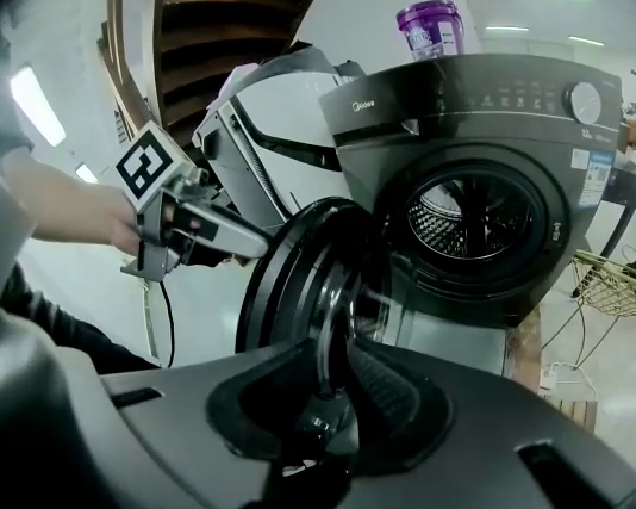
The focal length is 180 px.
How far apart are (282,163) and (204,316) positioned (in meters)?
1.463

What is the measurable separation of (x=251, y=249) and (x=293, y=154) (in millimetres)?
548

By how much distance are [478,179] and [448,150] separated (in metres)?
0.085

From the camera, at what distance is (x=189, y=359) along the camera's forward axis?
44.01 inches

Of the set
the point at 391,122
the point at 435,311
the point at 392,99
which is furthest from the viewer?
the point at 435,311

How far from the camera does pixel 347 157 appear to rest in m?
0.390

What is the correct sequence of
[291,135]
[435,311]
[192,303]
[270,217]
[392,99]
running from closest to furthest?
[392,99]
[291,135]
[435,311]
[270,217]
[192,303]

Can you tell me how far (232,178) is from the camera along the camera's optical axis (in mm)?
768

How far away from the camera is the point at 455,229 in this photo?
0.687 metres

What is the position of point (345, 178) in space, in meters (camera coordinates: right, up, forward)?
(0.070, 0.196, 0.438)

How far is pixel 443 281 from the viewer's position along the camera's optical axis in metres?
0.502

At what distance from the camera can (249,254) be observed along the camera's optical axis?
18.3cm

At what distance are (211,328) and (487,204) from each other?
191.7 centimetres

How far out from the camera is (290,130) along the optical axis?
54.8 centimetres

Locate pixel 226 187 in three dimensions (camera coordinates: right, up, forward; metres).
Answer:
(-0.462, 0.333, 0.837)

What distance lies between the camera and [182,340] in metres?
1.314

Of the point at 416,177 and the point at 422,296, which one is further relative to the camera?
the point at 422,296

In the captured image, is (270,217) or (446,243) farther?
(270,217)

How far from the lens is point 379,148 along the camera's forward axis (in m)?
0.325

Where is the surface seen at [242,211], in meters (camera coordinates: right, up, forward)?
(-0.404, 0.226, 0.919)

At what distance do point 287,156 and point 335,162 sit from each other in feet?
0.572

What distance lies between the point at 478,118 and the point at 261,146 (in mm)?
654

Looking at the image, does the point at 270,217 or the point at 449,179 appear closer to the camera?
the point at 449,179
